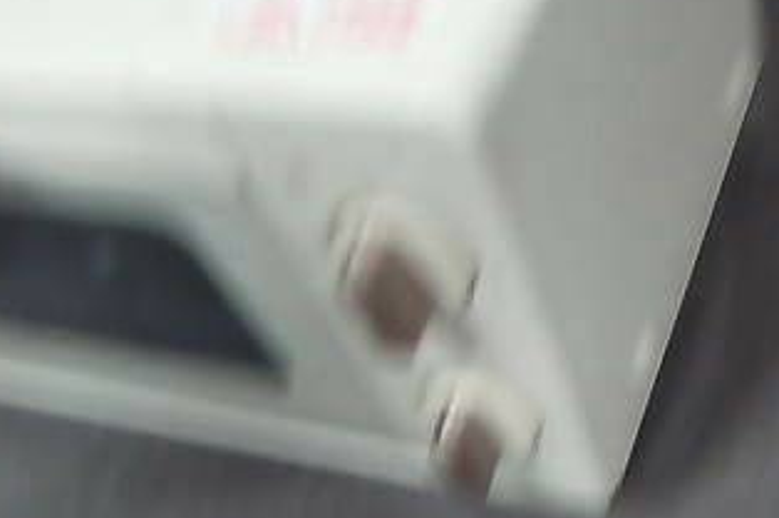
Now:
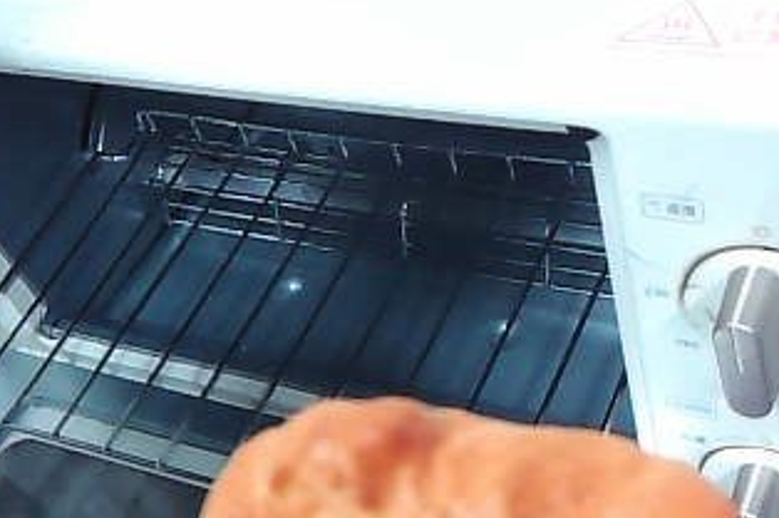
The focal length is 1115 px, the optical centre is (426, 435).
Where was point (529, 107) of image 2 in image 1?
[153, 91]
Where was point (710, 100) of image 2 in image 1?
[290, 75]
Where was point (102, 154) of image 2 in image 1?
out of view
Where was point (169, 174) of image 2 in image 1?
out of view
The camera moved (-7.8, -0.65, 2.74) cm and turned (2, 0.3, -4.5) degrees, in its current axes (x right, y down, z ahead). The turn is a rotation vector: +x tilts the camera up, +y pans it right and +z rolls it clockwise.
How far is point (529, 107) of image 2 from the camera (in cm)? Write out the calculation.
Match in image 1: (153, 91)
Lens distortion: small
With the camera's turn undone = (153, 91) rotated by (-2, -0.3, 4.5) degrees = (176, 112)
Disparity in x = 176 - 529 = -353 px
Pixels from centre = 176 - 426 = -250 px
Depth = (focal length * move right - pixels from centre * move ahead) / disparity = (1115 * (-7.8) - (-250) * 2.74) / (-353) = (-8697 - (-685)) / (-353) = -8012 / (-353) = 22.7 cm
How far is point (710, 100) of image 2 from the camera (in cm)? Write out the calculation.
Match in image 1: (290, 75)
Lens distortion: small
With the camera's turn undone = (290, 75) rotated by (-2, -0.3, 4.5) degrees = (312, 108)
Disparity in x = 312 - 710 = -398 px
Pixels from centre = 312 - 426 = -114 px
Depth = (focal length * move right - pixels from centre * move ahead) / disparity = (1115 * (-7.8) - (-114) * 2.74) / (-398) = (-8697 - (-312.36)) / (-398) = -8384.64 / (-398) = 21.1 cm
